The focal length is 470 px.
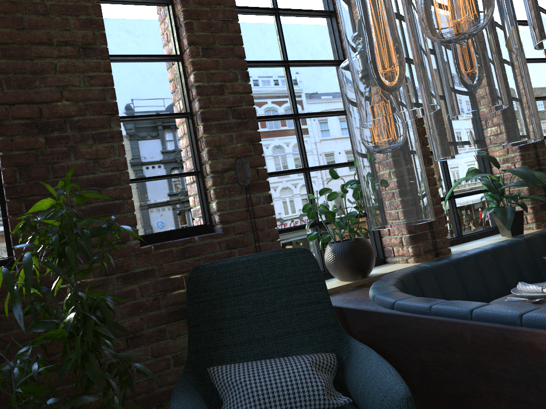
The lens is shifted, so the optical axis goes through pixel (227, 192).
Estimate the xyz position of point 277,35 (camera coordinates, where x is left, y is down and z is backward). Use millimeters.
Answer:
(-307, -991, -2963)

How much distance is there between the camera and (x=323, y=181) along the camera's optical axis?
2.96 m

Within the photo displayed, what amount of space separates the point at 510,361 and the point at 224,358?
104cm

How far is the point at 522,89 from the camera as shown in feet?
1.13

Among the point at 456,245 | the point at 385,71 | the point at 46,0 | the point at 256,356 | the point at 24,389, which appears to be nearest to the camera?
the point at 385,71

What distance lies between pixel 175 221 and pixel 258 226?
0.42m

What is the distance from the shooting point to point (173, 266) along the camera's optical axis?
85.3 inches

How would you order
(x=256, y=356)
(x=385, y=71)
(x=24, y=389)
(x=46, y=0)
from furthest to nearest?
(x=46, y=0)
(x=256, y=356)
(x=24, y=389)
(x=385, y=71)

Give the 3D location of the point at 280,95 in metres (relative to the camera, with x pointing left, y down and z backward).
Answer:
(-0.32, -0.60, -2.91)

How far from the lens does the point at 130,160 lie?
7.55ft

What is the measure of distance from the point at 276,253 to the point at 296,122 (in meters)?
1.10

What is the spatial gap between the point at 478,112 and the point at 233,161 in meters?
2.04

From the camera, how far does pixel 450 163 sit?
11.4 ft

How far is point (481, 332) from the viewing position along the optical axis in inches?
59.4

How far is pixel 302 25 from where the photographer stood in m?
3.06

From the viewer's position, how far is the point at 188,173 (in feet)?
7.81

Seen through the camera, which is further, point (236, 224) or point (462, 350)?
point (236, 224)

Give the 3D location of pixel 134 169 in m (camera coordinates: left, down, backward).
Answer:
(0.46, -0.11, -2.30)

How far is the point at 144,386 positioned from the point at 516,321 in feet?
4.76

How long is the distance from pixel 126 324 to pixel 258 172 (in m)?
0.98

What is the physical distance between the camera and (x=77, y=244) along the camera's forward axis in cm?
163

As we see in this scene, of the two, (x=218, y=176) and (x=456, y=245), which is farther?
(x=456, y=245)

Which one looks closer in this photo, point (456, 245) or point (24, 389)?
point (24, 389)
